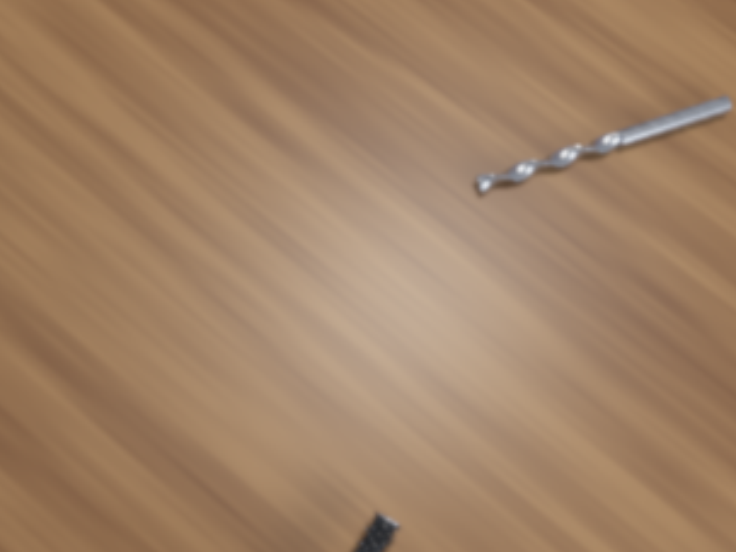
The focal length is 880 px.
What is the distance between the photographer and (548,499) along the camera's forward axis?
215mm

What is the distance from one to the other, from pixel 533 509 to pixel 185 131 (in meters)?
0.13

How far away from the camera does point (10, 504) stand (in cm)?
20.6

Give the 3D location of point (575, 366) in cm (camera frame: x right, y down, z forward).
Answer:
(5.2, 2.3, 22.5)

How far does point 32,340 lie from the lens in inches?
8.58

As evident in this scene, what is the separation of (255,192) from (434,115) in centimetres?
5.3

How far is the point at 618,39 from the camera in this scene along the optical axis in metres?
0.25

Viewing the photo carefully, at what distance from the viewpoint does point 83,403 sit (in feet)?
0.70

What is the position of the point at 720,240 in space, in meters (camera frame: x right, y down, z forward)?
(0.092, -0.009, 0.237)

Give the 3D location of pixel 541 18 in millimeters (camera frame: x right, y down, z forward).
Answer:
(48, -71, 252)

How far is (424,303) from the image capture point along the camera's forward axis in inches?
8.94

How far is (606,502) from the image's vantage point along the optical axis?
0.709 ft

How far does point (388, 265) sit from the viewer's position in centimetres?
22.9

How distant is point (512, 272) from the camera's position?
231mm
